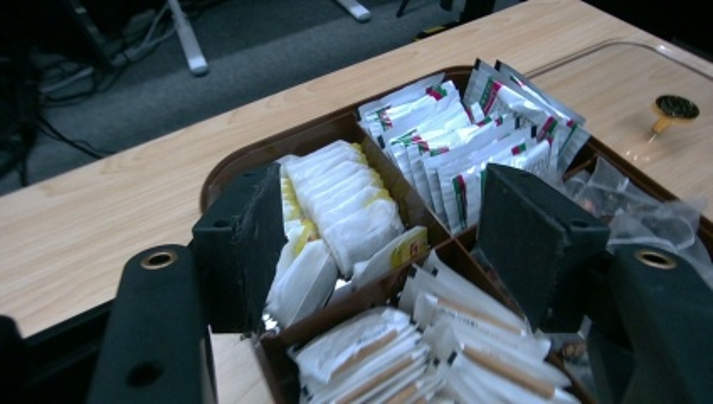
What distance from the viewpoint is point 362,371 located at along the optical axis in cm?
17.9

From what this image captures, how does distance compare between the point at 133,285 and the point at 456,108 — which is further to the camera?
the point at 456,108

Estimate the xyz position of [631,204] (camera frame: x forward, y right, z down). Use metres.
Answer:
(0.217, 0.165, 0.001)

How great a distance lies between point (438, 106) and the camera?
28.2 centimetres

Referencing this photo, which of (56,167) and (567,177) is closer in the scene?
(567,177)

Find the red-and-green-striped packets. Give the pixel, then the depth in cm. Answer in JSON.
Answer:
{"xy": [471, 127], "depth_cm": 26.7}

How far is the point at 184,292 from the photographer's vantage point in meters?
0.064

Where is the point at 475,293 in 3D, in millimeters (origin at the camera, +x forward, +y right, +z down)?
(197, 64, 49)

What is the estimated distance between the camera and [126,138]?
1372mm

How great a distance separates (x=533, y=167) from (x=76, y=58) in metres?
1.841

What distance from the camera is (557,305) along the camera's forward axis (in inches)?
3.07

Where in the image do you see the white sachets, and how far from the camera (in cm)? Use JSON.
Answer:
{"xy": [340, 216], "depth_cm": 24.9}

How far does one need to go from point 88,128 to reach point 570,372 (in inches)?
68.18

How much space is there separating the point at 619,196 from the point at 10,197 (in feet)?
1.553

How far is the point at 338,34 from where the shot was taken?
5.811 feet

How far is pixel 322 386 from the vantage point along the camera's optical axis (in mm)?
175

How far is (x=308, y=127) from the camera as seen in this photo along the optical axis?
27.2 cm
